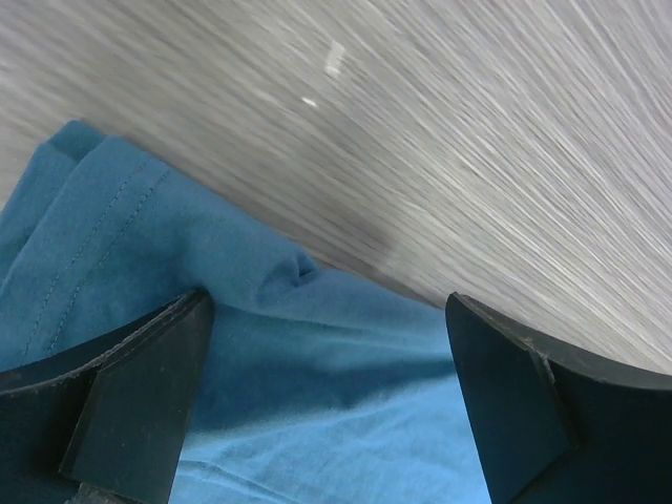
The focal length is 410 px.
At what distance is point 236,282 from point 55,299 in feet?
0.198

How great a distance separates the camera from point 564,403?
0.077 metres

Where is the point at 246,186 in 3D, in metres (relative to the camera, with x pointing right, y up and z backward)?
(-0.033, 0.024, -0.148)

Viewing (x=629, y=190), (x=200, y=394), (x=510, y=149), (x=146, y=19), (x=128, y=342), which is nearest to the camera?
(x=128, y=342)

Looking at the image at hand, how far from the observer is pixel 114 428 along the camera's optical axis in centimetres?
8.6

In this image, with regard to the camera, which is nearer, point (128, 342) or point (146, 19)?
point (128, 342)

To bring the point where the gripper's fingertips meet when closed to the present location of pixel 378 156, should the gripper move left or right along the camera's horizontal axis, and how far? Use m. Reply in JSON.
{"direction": "right", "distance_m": 0.020}

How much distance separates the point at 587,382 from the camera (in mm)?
70

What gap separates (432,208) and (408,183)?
0.053 ft

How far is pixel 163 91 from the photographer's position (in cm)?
13.2

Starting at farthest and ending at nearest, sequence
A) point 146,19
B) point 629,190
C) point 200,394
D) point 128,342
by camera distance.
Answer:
point 629,190, point 200,394, point 146,19, point 128,342

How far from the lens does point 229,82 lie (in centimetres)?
13.8

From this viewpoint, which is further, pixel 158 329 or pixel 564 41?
pixel 564 41

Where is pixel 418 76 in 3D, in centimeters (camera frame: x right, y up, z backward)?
(3.2, 7.0, -16.0)

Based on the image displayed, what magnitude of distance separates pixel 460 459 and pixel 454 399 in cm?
4.1

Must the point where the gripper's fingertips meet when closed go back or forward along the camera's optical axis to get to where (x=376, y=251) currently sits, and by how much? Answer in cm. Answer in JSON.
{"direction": "forward", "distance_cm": 2.4}

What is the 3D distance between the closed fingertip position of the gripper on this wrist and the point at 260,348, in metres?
0.037

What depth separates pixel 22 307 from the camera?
0.445 ft

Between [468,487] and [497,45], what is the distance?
22.2cm

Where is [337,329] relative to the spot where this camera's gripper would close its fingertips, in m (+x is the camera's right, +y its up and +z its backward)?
(0.004, -0.013, -0.024)

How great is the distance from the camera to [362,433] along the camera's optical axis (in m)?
0.195

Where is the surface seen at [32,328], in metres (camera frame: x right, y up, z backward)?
(-0.103, -0.025, -0.138)

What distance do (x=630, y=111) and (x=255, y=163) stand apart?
0.188m

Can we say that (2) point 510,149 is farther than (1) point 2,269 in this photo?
Yes

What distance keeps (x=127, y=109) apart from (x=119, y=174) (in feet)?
0.069

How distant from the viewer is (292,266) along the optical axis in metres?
0.158

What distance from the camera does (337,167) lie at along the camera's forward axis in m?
0.158
